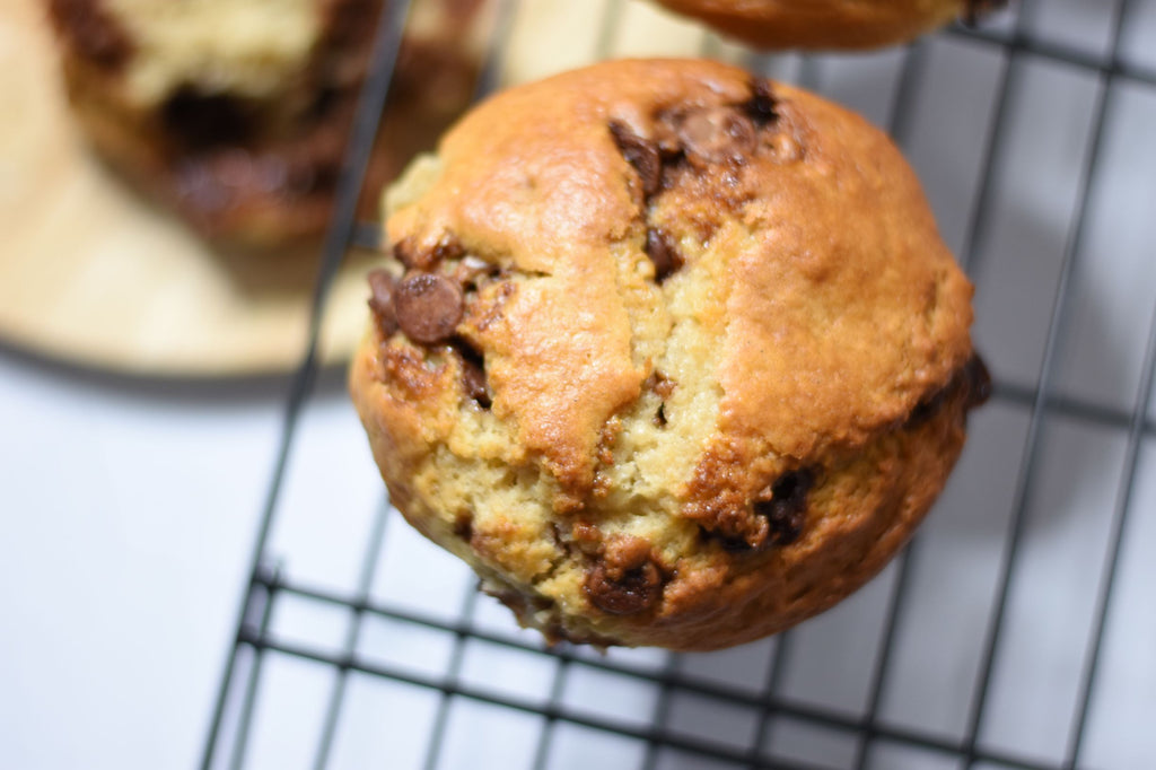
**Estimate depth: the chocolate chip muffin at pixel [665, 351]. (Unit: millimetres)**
I'd estimate 183 mm.

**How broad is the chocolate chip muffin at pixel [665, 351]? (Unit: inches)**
I'd say 2.9 in.

